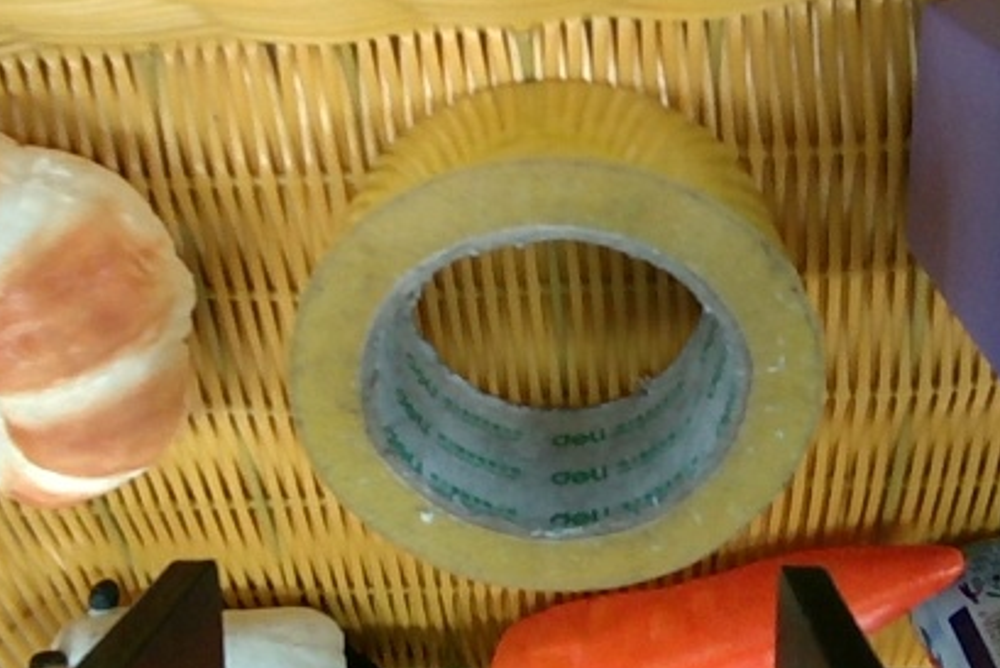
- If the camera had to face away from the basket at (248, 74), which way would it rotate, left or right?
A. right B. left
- A
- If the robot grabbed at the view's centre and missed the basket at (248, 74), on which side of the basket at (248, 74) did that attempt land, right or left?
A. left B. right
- B
